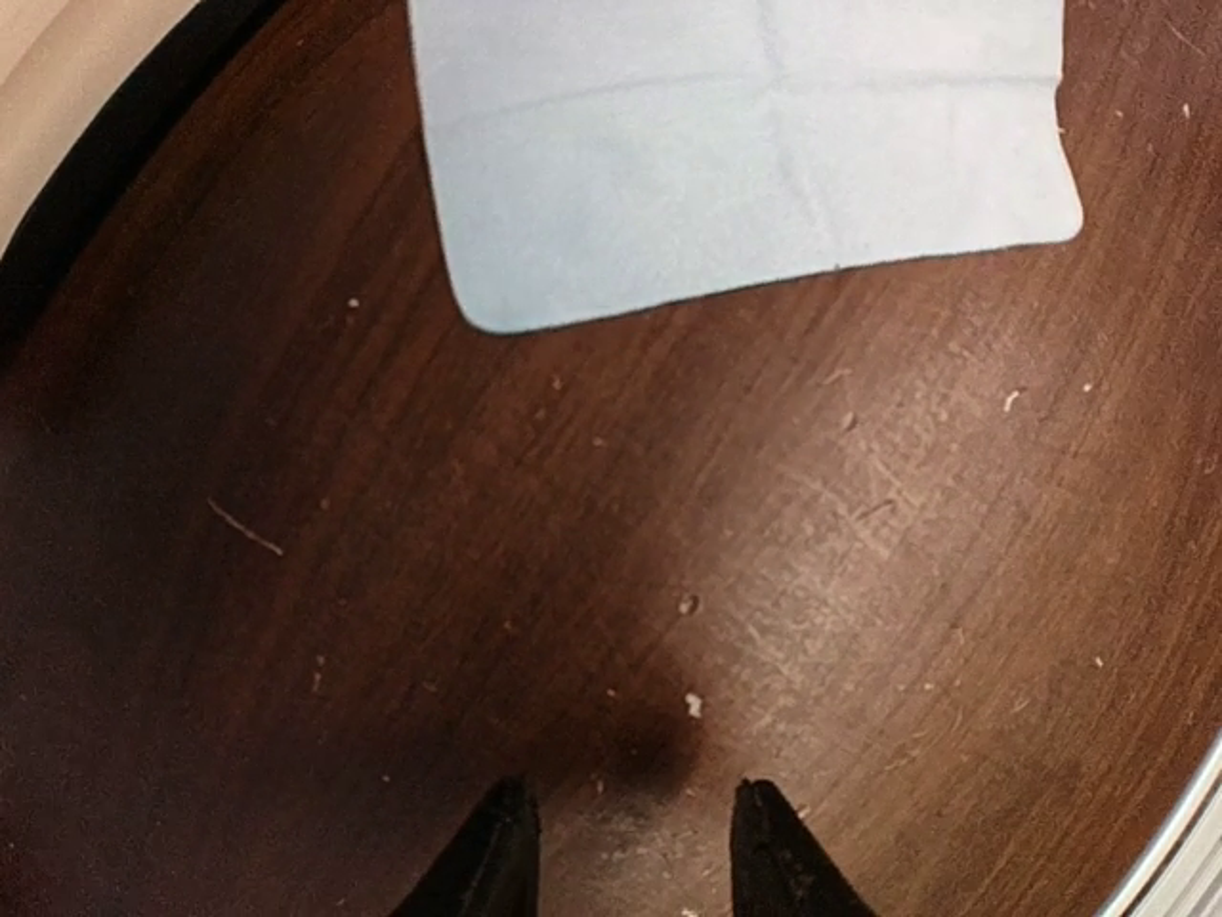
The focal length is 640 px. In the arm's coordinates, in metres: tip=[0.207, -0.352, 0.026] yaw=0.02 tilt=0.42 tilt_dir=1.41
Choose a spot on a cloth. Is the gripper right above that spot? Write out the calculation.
Cloth: pixel (638, 153)
Spot straight below the gripper: (626, 764)
Error right in the image ≈ 0.002 m
Error up in the image ≈ 0.111 m
Image right, in the arm's axes = (cos(yaw), sin(yaw)) = (cos(0.02), sin(0.02)) = (1.000, 0.020)
Image up, in the arm's axes = (-sin(yaw), cos(yaw)) = (-0.020, 1.000)
Move = error right × image right + error up × image up = 0.002 × (1.000, 0.020) + 0.111 × (-0.020, 1.000) = (0.000, 0.111) m
Target = tip + move = (0.207, -0.352) + (0.000, 0.111) = (0.207, -0.241) m
Distance to move = √(0.000² + 0.111²) = 0.111 m
Lined up (within 0.02 m)? 0.111 ≥ 0.02, so no
